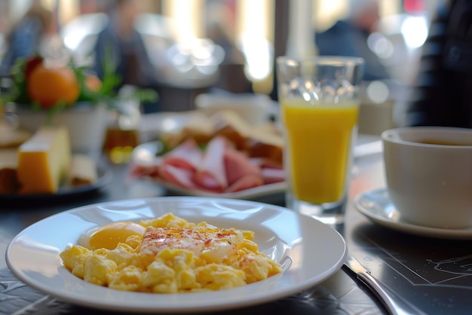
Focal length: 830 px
Out of the orange fruit located at column 53, row 85 and the white plate located at column 271, row 236, closest to the camera is the white plate.
Measured from the camera, the cheese wedge located at column 44, row 160 is 907 mm away.
In this image, the depth of the plate of ham slices located at column 208, row 169 is roughly 951 mm.
Depth-wise, of the surface at column 320, row 105 and the surface at column 85, row 151, the nearer is the surface at column 320, row 105.
The direct distance between the ham slice located at column 213, row 166 and the orange fruit located at column 53, row 85 works out to 245 mm.
Going straight from the plate of ham slices located at column 208, row 169 to the white plate located at column 271, row 236 covers 216 mm.
